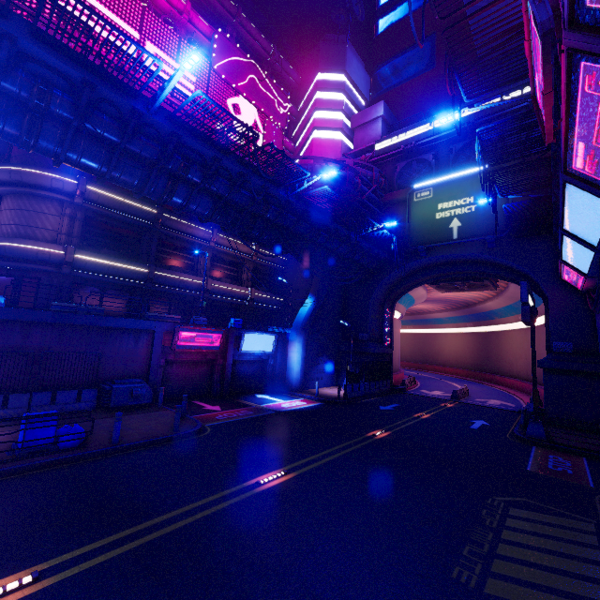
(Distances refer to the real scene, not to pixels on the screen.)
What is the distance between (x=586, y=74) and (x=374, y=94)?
46.2 m

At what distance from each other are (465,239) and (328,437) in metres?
18.6

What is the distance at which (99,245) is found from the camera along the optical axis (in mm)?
21359

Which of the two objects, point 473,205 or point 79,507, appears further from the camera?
point 473,205

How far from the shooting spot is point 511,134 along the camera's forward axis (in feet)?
38.5

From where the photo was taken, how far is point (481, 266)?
2536 cm

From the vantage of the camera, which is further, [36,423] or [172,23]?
[172,23]

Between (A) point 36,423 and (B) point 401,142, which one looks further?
(B) point 401,142

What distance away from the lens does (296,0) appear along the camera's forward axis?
47.0m

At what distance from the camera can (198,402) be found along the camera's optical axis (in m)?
18.9

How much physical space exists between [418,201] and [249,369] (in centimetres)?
2050

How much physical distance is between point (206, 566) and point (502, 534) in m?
6.88

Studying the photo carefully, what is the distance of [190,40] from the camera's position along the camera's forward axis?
89.6 feet

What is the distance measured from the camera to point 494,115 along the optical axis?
2497 centimetres

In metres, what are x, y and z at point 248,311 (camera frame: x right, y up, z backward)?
(-5.27, -1.21, -30.92)

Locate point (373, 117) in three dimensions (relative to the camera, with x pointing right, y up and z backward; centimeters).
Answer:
(822, 2036, -3350)

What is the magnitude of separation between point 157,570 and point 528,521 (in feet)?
29.5

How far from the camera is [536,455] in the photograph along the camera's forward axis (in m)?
13.3

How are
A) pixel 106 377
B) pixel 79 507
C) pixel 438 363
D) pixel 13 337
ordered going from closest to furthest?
pixel 79 507
pixel 13 337
pixel 106 377
pixel 438 363

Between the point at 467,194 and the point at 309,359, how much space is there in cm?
1858

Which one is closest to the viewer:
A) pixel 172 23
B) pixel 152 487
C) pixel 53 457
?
pixel 152 487

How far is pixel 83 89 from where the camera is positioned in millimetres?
10375

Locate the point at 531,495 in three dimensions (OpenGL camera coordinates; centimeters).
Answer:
(725, -613, -941)
